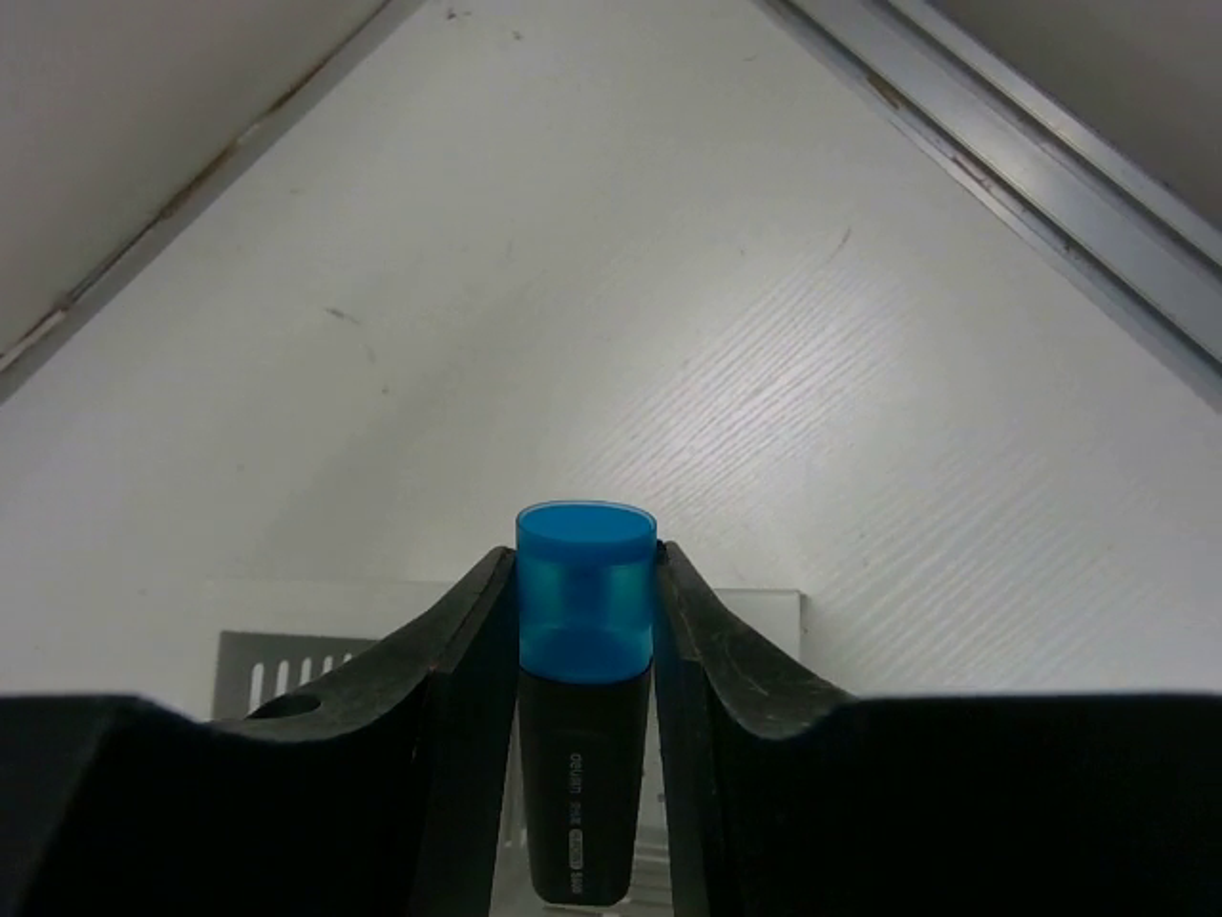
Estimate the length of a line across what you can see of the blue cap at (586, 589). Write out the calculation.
True span ≈ 3.2 cm
Edge pixels: (586, 503), (586, 682)
Apparent span = 682 - 503 = 179 px
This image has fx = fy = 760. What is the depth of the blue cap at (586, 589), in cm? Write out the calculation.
Depth = focal length * true span / apparent span = 760 * 3.2 / 179 = 13.6 cm
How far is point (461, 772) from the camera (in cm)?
8.1
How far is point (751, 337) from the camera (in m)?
0.333
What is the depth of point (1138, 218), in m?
0.311
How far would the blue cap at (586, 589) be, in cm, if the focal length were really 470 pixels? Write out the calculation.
Depth = focal length * true span / apparent span = 470 * 3.2 / 179 = 8.4 cm
